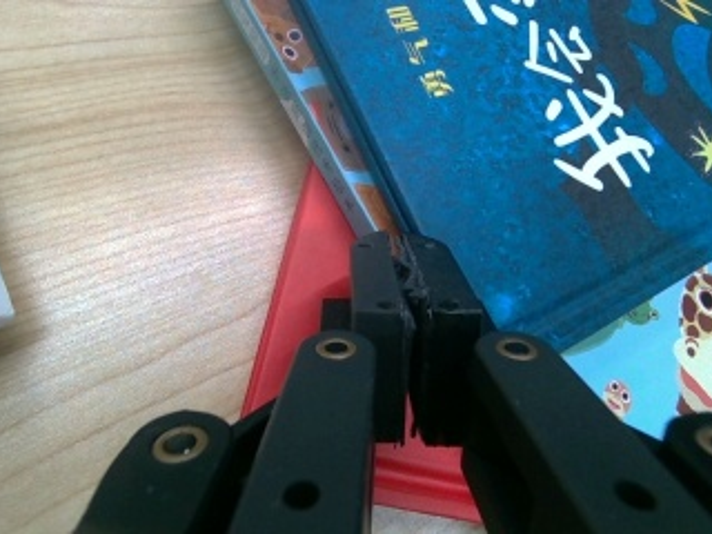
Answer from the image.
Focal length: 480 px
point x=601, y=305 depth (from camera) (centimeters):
10.3
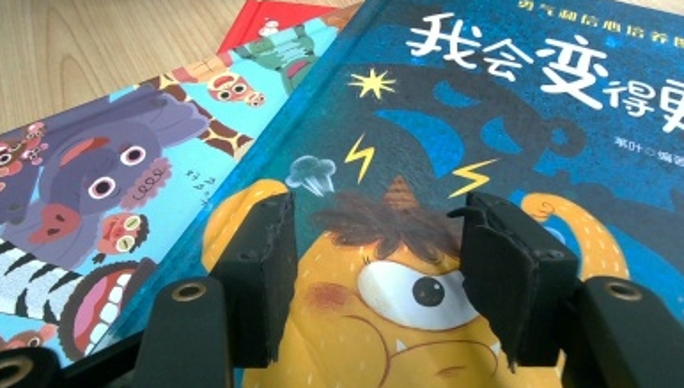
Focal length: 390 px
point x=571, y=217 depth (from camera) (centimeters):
11.5
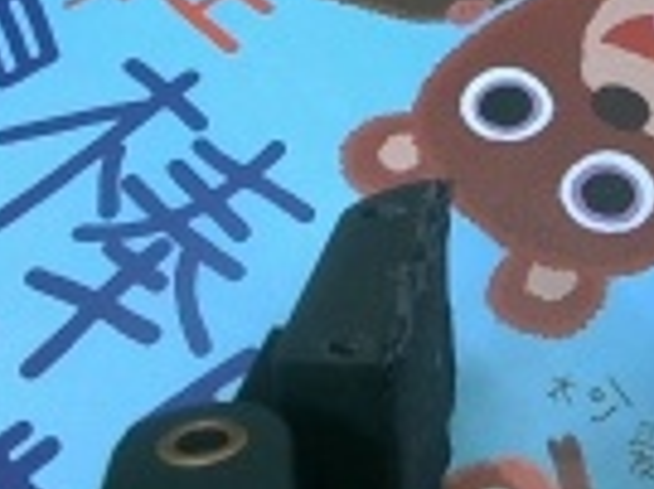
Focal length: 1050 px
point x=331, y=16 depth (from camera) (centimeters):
14.3
